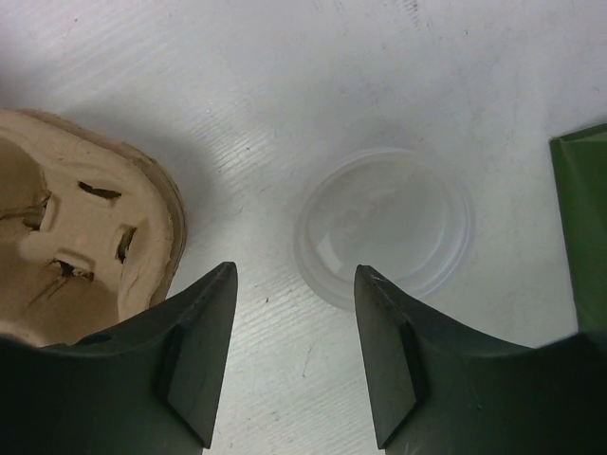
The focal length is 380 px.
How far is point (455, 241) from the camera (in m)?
0.207
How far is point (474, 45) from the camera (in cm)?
19.7
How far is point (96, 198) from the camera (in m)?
0.184
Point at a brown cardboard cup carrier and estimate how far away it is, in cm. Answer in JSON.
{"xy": [65, 237], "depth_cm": 19.0}
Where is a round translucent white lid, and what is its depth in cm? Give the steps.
Position in the image: (384, 227)
Edges: (293, 242), (470, 210)
Size in the image = sqrt((470 - 293)^2 + (242 - 210)^2) = 180 px
Real size: about 10.2 cm
Depth = focal length * real size / size in the image = 380 * 10.2 / 180 = 21.5 cm
